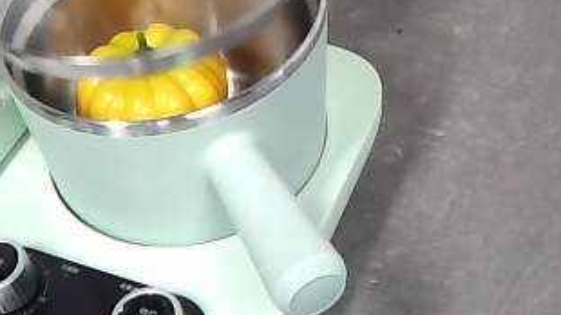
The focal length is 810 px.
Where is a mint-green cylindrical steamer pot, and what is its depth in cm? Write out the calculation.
Location: (205, 174)
Opposite edges: (25, 119), (324, 99)
Span in pixels = √((324 − 25)² + (119 − 99)²) = 300 px
Real span ≈ 14.2 cm
Depth = focal length × real span ÷ span in pixels = 810 × 14.2 ÷ 300 = 38.3 cm
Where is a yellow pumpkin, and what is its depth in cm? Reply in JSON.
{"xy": [190, 87], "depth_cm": 39.1}
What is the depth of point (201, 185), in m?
0.367
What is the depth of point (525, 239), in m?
0.442
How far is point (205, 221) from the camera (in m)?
0.390
